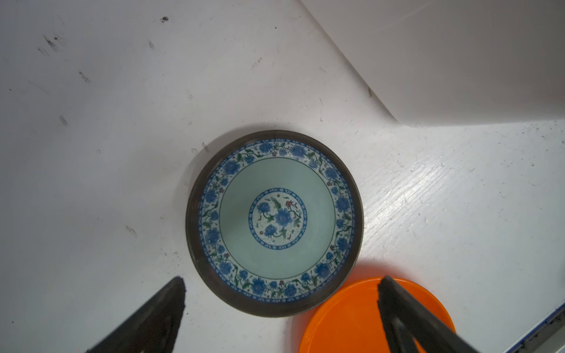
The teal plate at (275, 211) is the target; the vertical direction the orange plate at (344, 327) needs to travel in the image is up.
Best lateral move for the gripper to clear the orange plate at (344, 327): left.
